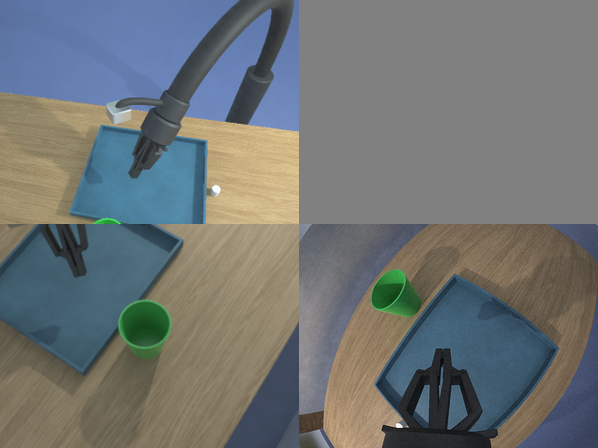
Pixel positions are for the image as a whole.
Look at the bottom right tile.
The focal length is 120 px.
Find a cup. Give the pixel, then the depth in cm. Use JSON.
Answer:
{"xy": [391, 291], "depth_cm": 22.9}

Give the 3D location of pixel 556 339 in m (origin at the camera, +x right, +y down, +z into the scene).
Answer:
(0.208, 0.007, 0.175)

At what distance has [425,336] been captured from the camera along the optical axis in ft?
0.778

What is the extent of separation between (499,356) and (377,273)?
55.4cm

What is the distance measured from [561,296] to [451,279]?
0.243 m

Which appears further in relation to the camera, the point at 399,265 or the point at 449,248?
the point at 399,265

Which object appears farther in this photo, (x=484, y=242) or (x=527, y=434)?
(x=484, y=242)

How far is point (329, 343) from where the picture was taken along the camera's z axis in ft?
1.290

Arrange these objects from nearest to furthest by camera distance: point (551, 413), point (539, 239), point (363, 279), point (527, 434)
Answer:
point (527, 434)
point (539, 239)
point (363, 279)
point (551, 413)

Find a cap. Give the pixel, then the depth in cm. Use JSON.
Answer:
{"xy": [401, 424], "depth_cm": 20.1}

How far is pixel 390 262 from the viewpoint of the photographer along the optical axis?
0.311m

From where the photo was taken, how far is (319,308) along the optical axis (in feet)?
0.923

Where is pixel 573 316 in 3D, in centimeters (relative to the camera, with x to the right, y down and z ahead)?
(27.0, -4.2, 16.7)

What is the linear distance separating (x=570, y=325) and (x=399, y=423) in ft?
1.352

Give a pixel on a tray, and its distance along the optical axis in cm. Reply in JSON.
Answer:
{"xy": [477, 347], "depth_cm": 21.0}

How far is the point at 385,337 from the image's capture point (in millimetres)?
267

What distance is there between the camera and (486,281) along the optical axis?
0.745 feet

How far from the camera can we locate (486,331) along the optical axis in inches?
8.29

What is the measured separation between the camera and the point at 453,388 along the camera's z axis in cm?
20.9

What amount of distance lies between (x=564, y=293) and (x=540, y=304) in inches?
3.46
